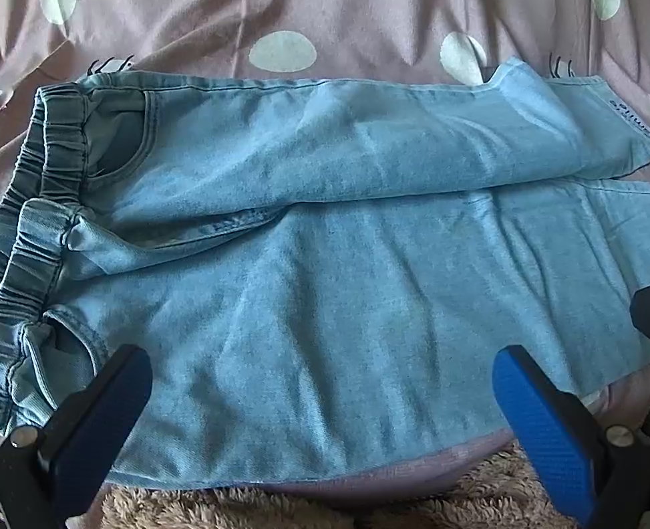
### Distance from camera to pixel (638, 254): does it exceed 160 mm? Reply YES or NO.
YES.

### does the elastic waistband at (26, 257) exceed 90 mm in distance from the camera
Reply YES or NO.
YES.

### Please report the distance between the lens and pixel (204, 101).
~294 mm.

